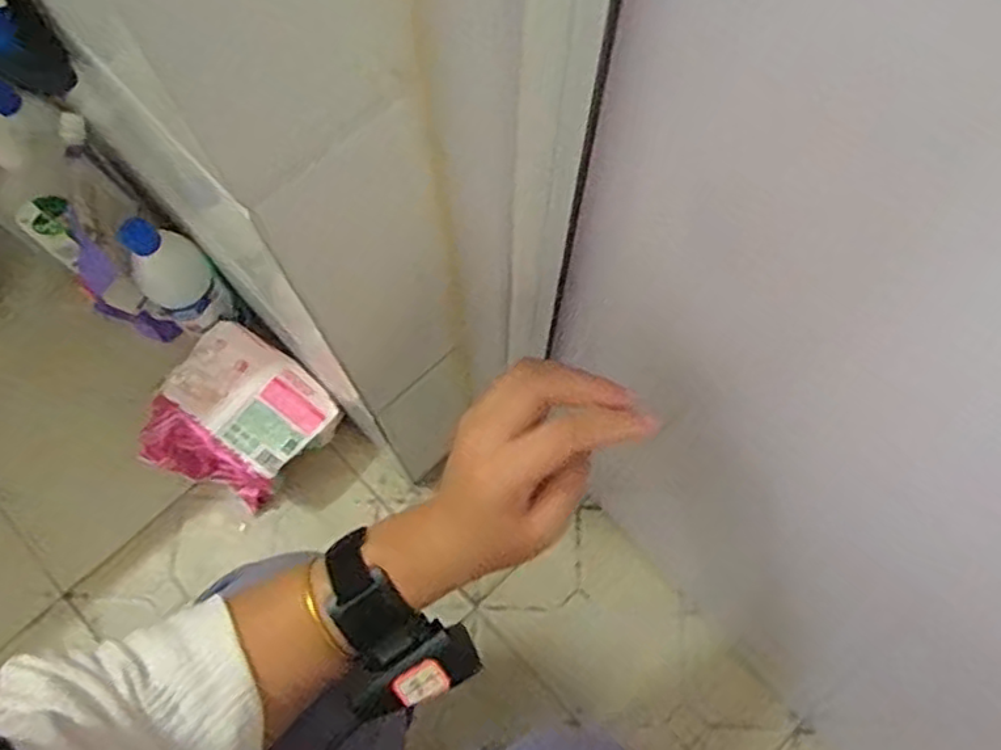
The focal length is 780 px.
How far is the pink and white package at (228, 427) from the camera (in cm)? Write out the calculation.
Edge pixels: (190, 351), (326, 443)
Physical size ≈ 17.1 cm
Size in the image = √((326 - 190)² + (443 - 351)²) = 164 px
Depth = focal length × physical size / size in the image = 780 × 17.1 / 164 = 81.3 cm
